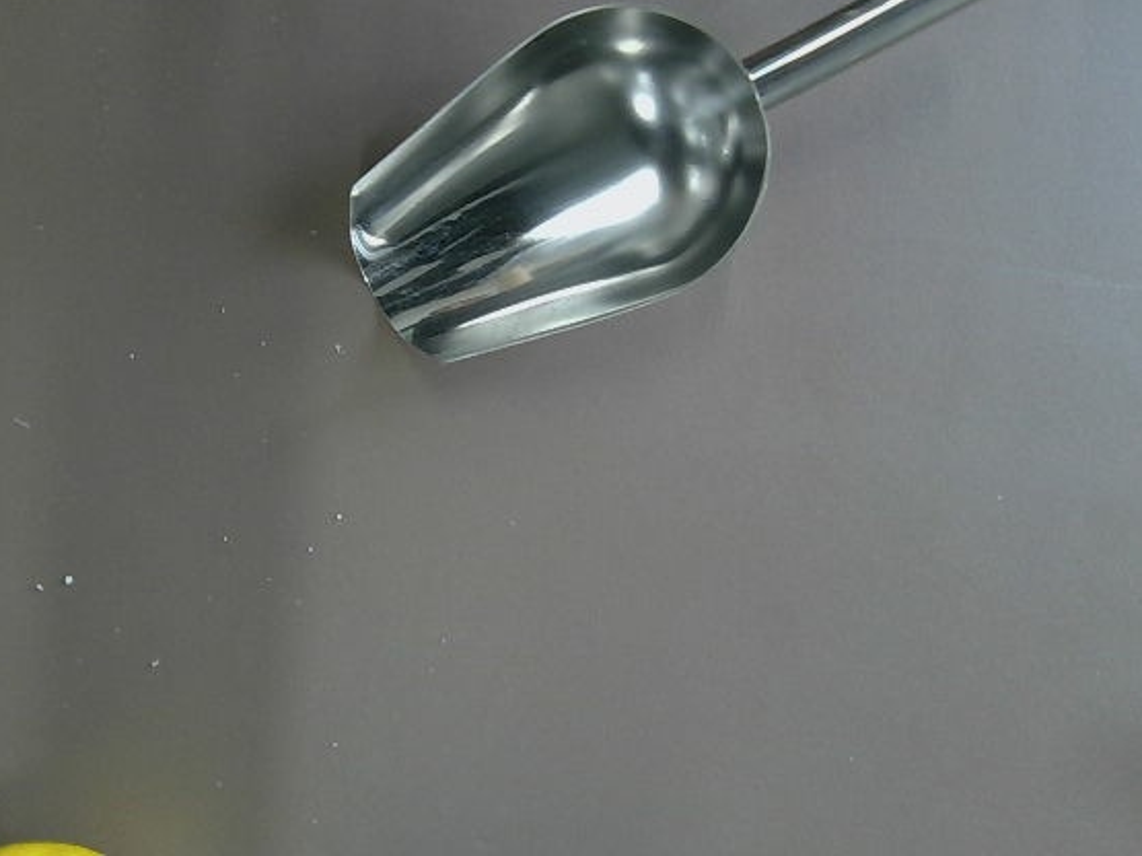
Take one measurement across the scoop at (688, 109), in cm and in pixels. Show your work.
Actual size ≈ 8.0 cm
Opposite edges: (603, 7), (760, 195)
Size in the image = √((760 - 603)² + (195 - 7)²) = 245 px
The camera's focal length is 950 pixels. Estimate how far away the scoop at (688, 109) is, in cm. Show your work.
Distance = focal length · actual size / size in the image = 950 · 8.0 / 245 = 31.0 cm
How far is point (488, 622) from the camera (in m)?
0.36
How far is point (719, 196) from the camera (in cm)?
32.3
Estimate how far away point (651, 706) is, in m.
0.36
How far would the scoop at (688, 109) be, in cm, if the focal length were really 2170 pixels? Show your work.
Distance = focal length · actual size / size in the image = 2170 · 8.0 / 245 = 70.9 cm
